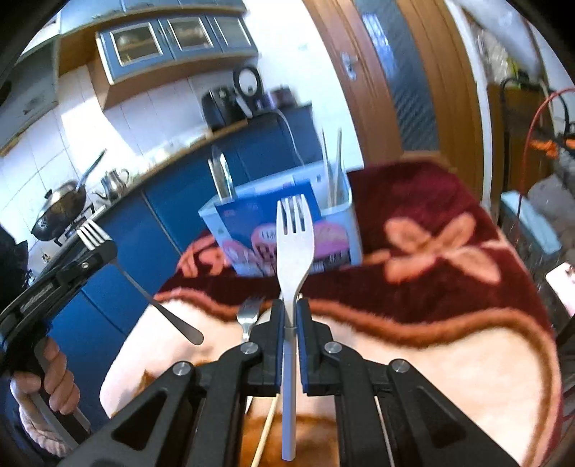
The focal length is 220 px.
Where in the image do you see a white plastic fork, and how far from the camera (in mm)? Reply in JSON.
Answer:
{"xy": [293, 247], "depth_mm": 136}

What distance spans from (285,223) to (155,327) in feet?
0.963

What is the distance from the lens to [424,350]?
0.144 m

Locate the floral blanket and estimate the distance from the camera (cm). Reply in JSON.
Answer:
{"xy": [431, 287], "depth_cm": 18.5}

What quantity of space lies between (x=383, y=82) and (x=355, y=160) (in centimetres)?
61.4

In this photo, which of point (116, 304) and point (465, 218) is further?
point (116, 304)

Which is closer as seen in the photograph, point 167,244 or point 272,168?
point 167,244

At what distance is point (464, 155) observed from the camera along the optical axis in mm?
934

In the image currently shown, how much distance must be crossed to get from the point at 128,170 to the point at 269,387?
51.29 inches

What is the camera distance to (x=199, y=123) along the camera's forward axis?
1209 millimetres

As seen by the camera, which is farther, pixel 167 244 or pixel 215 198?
pixel 167 244

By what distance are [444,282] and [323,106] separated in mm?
1484

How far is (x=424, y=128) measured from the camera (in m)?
0.996

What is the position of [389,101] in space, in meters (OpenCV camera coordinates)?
(0.606, -0.889, 1.002)

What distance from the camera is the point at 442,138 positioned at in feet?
3.176

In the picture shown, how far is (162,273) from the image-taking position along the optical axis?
0.708 metres

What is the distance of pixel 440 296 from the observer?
17.4 centimetres

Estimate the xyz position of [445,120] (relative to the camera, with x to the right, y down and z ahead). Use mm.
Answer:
(924, -759, 878)

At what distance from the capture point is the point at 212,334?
244mm
